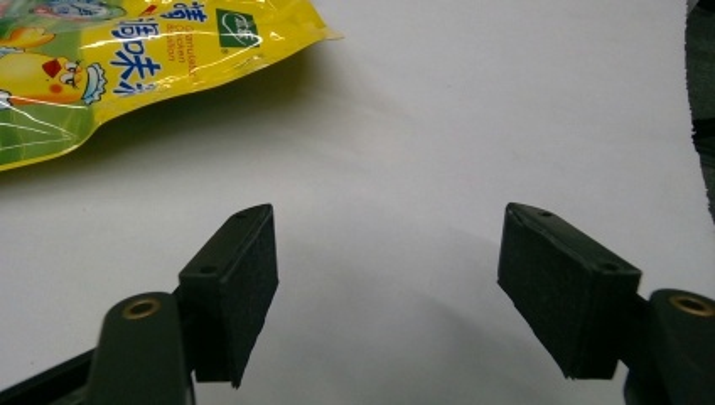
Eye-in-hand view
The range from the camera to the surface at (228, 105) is 0.19 m.
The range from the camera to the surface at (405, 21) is 0.24 m.
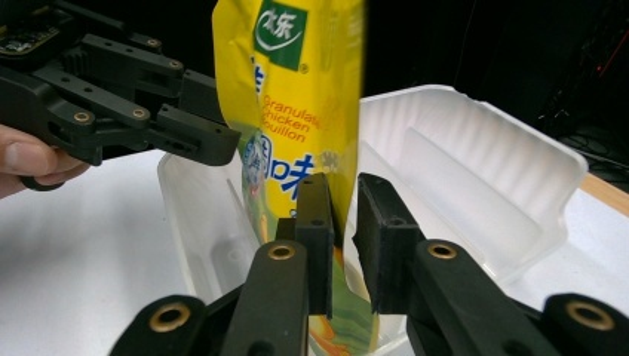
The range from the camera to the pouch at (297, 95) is 0.13 m.
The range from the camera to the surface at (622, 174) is 1.39 m.
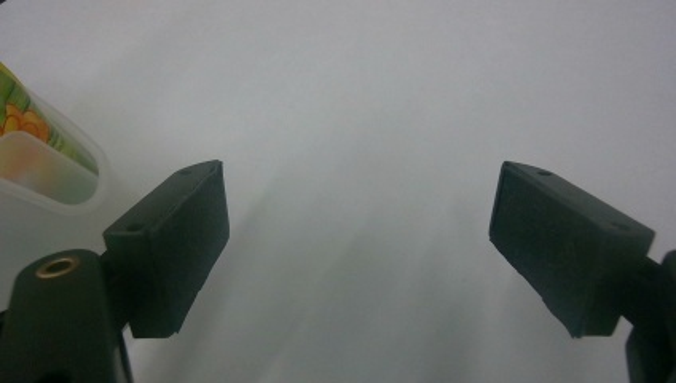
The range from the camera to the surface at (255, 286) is 0.13 m.
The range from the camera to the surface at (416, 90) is 0.17 m.
